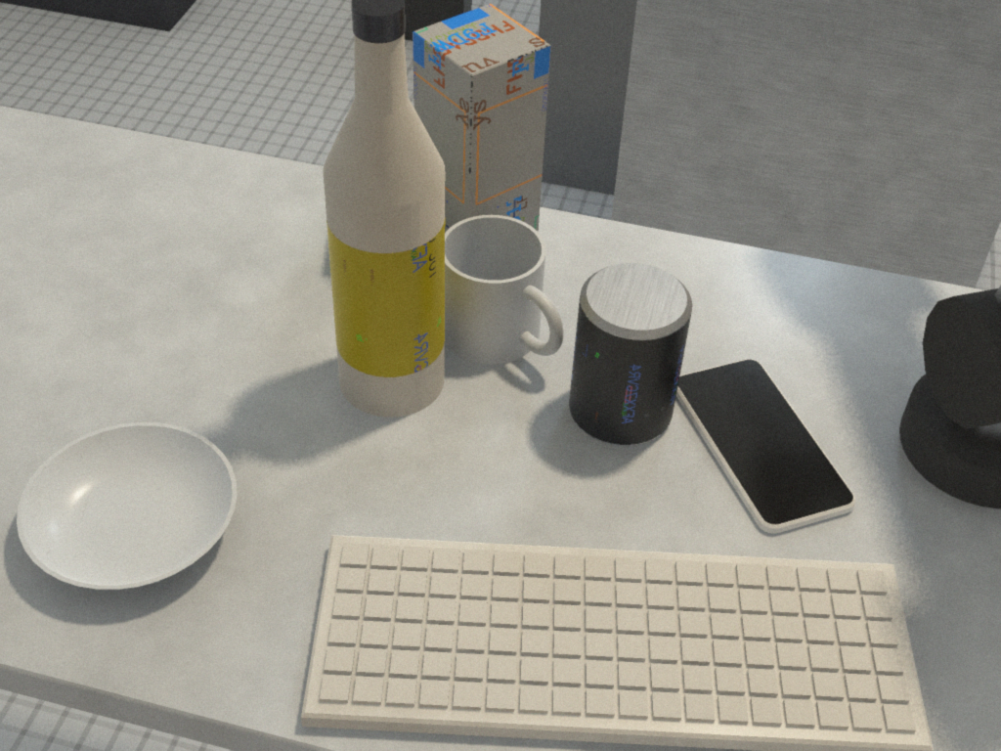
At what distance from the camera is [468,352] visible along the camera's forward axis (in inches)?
37.56

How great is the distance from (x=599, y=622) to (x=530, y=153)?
0.357 meters

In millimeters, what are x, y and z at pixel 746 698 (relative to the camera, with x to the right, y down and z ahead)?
(142, 187, 752)

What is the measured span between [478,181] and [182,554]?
33.4 cm

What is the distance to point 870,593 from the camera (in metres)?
0.806

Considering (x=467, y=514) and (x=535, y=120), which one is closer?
(x=467, y=514)

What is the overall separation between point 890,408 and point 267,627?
467 mm

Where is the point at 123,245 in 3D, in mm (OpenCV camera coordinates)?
(-301, -104, 1039)

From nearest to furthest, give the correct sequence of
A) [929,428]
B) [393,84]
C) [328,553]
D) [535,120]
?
[393,84]
[328,553]
[929,428]
[535,120]

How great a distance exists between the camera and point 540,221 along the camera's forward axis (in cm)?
107.9

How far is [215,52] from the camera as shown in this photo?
9.771 feet

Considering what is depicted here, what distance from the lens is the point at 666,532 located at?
853 millimetres

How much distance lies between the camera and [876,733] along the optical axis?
73.8 centimetres

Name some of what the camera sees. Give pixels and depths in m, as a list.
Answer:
- bowl (126,506): 0.849 m
- box (485,111): 0.896 m

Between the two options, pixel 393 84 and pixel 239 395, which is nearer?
pixel 393 84

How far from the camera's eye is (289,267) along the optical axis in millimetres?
1028

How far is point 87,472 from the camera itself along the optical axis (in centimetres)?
85.9

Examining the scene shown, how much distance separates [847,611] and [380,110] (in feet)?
1.352
